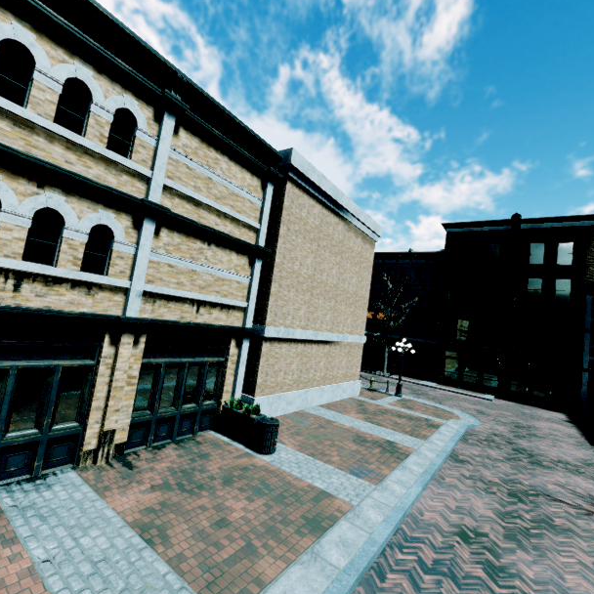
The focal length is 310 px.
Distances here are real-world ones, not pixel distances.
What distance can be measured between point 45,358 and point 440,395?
23959 mm

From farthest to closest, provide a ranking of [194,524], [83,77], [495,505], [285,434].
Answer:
1. [285,434]
2. [495,505]
3. [83,77]
4. [194,524]

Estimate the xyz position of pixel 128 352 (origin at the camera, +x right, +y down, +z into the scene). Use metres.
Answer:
(-4.06, 1.32, 7.64)

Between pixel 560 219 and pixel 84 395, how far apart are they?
32335 millimetres

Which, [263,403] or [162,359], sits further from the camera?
[263,403]

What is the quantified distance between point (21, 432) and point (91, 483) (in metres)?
1.73

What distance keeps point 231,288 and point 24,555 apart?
7.14 metres

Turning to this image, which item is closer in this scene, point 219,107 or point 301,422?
point 219,107

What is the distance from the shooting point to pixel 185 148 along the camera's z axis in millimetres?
8587

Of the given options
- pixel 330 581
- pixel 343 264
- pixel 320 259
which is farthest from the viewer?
pixel 343 264

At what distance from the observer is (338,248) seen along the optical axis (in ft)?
52.2

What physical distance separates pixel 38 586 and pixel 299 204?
39.9 feet

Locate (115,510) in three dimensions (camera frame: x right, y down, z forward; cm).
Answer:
(-332, 390, 587)

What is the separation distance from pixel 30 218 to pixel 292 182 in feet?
28.6

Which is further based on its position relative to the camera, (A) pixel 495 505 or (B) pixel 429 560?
(A) pixel 495 505

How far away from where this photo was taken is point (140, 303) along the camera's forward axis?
7772 millimetres

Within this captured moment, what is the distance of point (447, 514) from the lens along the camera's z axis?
7416 millimetres

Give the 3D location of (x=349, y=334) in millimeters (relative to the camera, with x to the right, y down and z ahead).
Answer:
(2943, 2079, 17532)

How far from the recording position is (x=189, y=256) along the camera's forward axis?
29.3 ft

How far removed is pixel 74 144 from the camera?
656 cm

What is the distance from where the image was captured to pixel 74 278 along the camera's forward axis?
6.76m

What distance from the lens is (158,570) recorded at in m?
4.67

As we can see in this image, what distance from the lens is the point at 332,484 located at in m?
7.81
